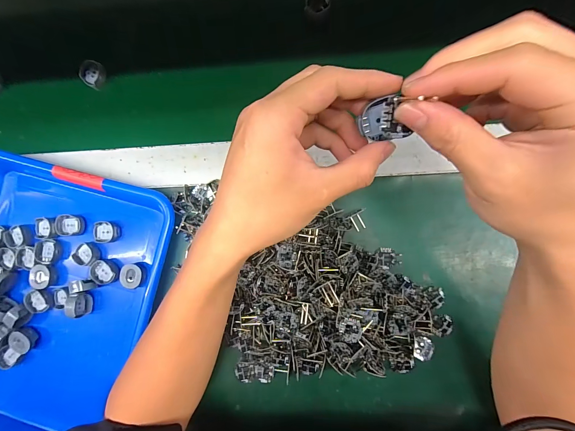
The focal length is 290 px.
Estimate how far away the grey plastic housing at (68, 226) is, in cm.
33.6
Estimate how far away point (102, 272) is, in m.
0.328
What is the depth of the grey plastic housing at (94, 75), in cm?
35.4
